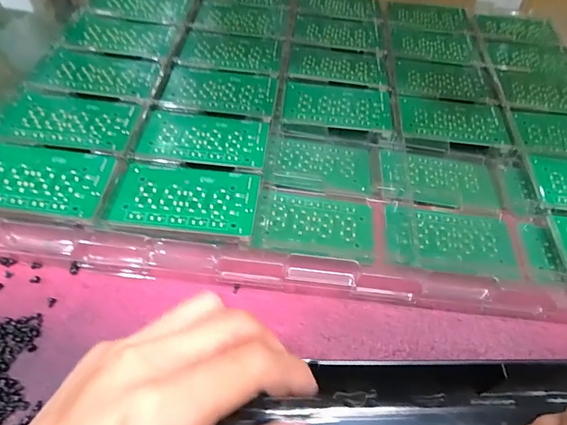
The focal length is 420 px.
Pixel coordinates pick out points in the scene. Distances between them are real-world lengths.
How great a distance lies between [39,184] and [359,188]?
25.6cm

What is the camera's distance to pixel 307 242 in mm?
332

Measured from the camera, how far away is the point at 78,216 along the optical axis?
0.314 metres

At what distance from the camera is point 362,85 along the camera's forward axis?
44.1cm

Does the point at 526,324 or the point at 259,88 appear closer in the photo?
the point at 526,324

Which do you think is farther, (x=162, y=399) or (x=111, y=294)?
(x=111, y=294)

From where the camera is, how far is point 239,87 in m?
0.419

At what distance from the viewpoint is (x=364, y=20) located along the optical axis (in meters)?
0.524

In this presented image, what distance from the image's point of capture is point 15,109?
0.374 metres

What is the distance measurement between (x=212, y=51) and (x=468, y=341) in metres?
0.371

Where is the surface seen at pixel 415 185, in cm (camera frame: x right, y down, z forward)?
(11.8, -2.4, 37.4)

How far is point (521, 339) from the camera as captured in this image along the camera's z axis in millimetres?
304

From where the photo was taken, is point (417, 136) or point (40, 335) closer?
point (40, 335)

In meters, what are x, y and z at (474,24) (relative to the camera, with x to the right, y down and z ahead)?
(0.250, -0.246, 0.545)

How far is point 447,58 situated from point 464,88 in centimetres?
5.5

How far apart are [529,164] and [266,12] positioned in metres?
0.342

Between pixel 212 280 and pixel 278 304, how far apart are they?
5.3 cm

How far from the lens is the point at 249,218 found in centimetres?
32.3

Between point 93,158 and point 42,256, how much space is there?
3.30 inches

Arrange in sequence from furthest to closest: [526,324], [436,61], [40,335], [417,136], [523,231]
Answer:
[436,61] > [417,136] > [523,231] > [526,324] > [40,335]

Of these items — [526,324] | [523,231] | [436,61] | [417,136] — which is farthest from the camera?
[436,61]

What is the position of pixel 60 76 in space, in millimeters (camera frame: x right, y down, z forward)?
(-210, -129, 406)

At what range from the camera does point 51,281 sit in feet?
1.007
